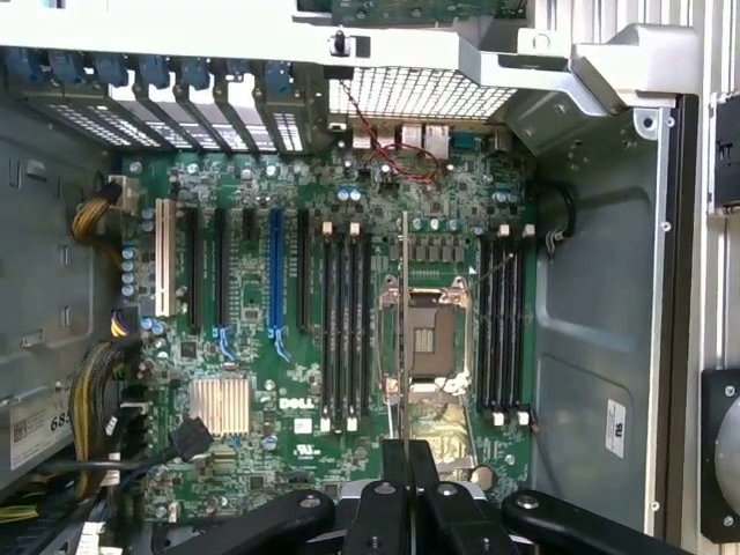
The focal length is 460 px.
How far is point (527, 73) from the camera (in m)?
0.23
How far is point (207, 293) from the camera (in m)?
0.35
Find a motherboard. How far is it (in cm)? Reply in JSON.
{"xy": [263, 259], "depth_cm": 35.1}
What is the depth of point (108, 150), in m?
0.33
